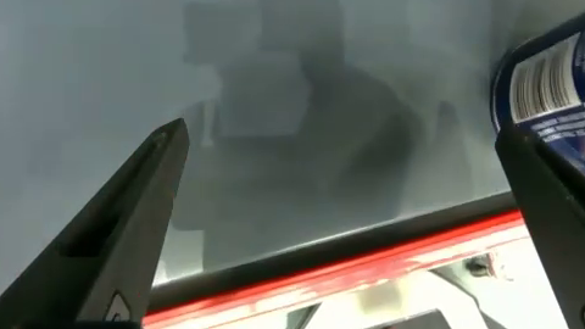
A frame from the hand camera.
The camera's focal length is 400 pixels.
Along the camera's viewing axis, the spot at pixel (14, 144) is 15.4 cm out.
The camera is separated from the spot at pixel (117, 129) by 15.6 cm.
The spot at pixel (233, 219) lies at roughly 15.4 cm from the camera.
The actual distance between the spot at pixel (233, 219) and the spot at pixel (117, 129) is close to 5.7 cm.
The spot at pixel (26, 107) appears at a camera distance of 15.6 cm.
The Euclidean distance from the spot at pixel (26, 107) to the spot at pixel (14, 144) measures 1.5 cm.
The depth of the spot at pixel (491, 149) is 16.3 cm.
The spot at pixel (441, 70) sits 16.5 cm from the camera.
